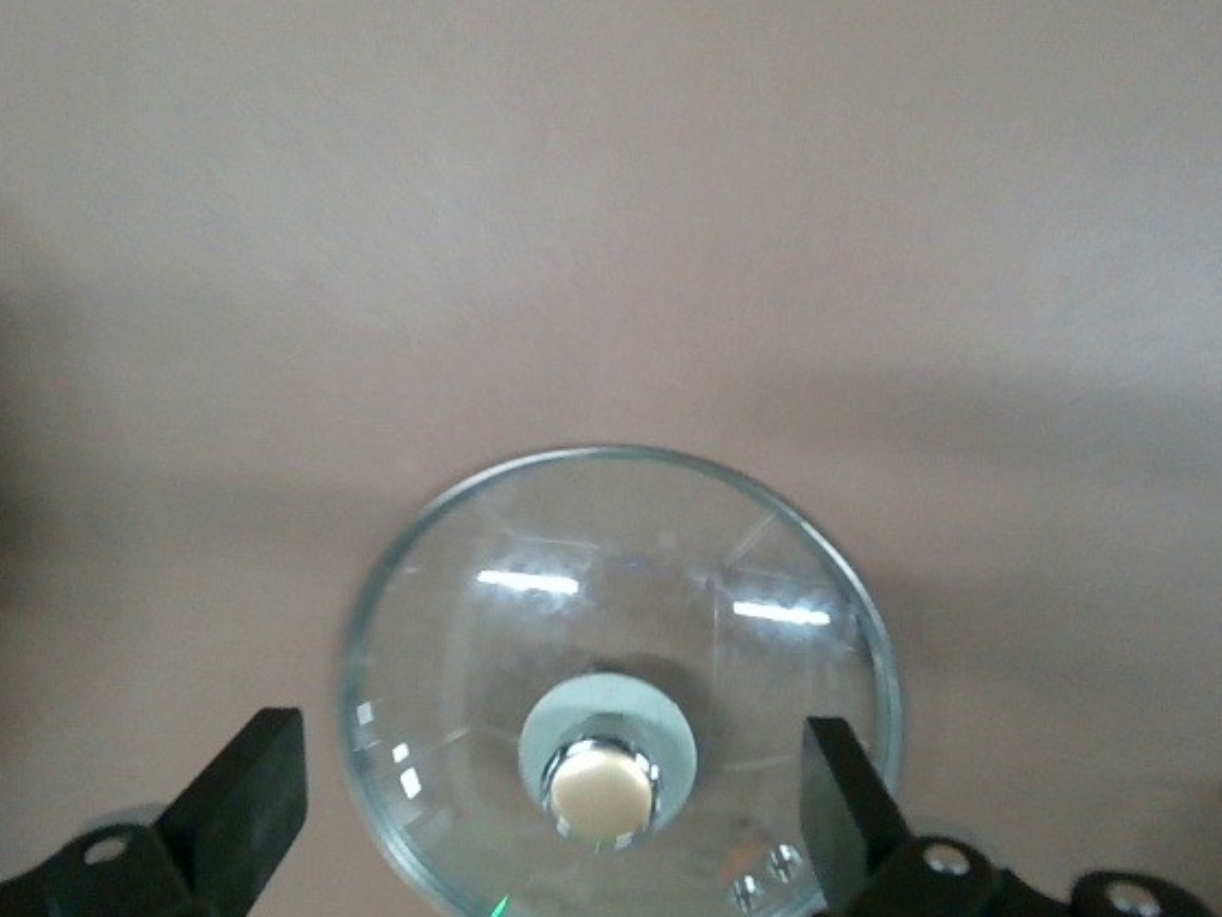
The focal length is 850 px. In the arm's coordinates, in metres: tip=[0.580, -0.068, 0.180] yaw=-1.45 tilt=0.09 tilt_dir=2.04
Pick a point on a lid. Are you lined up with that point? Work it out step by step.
Lid: pixel (624, 565)
Spot straight below the gripper: (621, 539)
Gap right in the picture ≈ 0.001 m
Gap up in the picture ≈ -0.010 m
Picture right, in the arm's axes = (cos(yaw), sin(yaw)) = (cos(-1.45), sin(-1.45)) = (0.121, -0.993)
Picture up, in the arm's axes = (-sin(yaw), cos(yaw)) = (0.993, 0.121)
Move = gap right · picture right + gap up · picture up = 0.001 · (0.121, -0.993) + (-0.010) · (0.993, 0.121) = (-0.010, -0.002) m
New position = tip + move = (0.580, -0.068) + (-0.010, -0.002) = (0.570, -0.070) m
Length of the move = √((-0.010)² + (-0.002)²) = 0.010 m
Lined up (within 0.02 m)? 0.010 < 0.02, so yes
